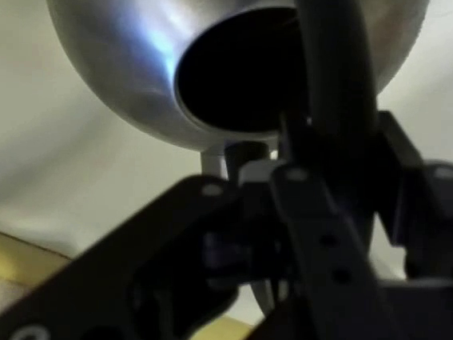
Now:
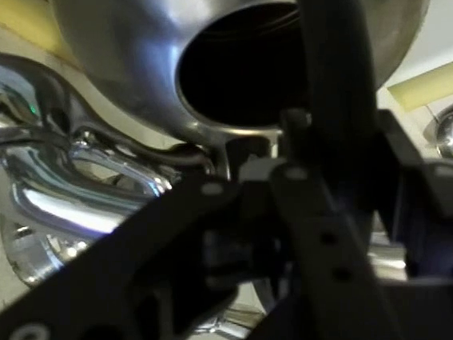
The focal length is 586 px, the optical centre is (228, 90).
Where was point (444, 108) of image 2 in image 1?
out of view
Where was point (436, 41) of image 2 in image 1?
hidden
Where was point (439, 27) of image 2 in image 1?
hidden
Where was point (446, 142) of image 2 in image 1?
out of view
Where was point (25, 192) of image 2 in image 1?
out of view
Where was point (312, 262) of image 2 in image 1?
on the gripper
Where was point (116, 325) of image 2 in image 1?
on the gripper
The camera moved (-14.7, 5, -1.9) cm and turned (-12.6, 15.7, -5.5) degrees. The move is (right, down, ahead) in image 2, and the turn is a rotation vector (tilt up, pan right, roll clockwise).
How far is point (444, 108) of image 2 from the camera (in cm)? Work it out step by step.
Match in image 1: out of view, so can't triangulate
Depth ≈ 53.4 cm
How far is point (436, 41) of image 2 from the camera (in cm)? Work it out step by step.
Match in image 1: hidden, so can't triangulate
Depth ≈ 50.5 cm
